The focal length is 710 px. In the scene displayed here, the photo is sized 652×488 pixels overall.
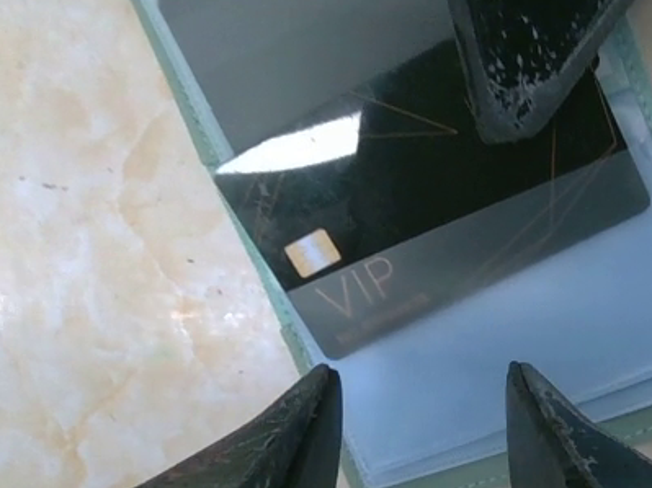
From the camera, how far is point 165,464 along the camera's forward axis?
0.653 feet

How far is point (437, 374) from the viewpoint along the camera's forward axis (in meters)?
0.167

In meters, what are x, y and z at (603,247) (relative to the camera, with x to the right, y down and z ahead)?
(0.063, 0.001, 0.153)

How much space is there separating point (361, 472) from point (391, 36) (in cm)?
10.5

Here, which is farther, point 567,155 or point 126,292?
point 126,292

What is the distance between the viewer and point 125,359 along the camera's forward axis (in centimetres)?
19.7

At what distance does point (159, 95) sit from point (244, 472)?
11.7cm

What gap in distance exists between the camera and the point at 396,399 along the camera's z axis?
170 mm

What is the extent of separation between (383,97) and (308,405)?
0.075m

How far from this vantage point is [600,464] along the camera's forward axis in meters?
0.086

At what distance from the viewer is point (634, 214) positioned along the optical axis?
5.92 inches

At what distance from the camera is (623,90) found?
0.151m

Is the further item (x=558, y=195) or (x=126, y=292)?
(x=126, y=292)

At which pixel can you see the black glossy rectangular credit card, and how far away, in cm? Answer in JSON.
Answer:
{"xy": [435, 198], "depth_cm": 16.1}

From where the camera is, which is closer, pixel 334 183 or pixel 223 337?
pixel 334 183

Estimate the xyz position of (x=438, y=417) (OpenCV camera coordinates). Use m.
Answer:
(0.028, 0.042, 0.169)

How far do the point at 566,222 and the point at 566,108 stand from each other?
2.5 centimetres

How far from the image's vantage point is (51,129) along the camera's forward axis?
0.191 metres
